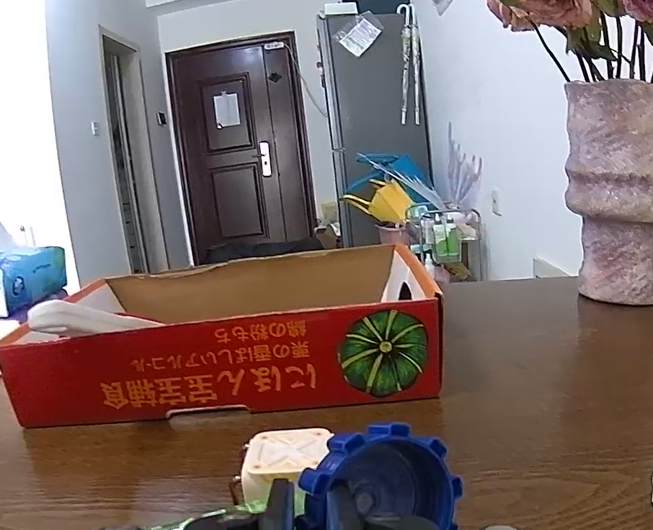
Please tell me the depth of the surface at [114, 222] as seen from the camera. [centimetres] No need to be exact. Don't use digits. Three hundred thirty-three centimetres
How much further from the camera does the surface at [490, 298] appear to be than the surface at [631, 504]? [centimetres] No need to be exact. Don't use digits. Thirty-seven centimetres
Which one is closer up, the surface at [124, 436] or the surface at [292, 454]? The surface at [292, 454]
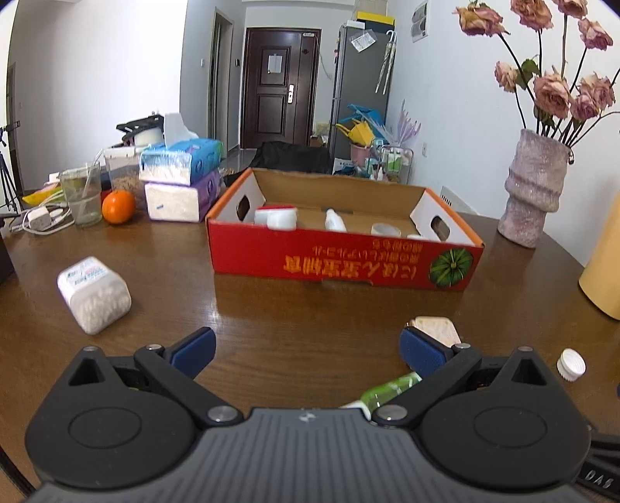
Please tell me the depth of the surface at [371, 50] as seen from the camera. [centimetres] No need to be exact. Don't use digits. Two hundred thirty centimetres
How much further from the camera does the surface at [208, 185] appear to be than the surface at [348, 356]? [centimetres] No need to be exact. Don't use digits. Twenty-three centimetres
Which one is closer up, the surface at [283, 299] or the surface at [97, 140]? The surface at [283, 299]
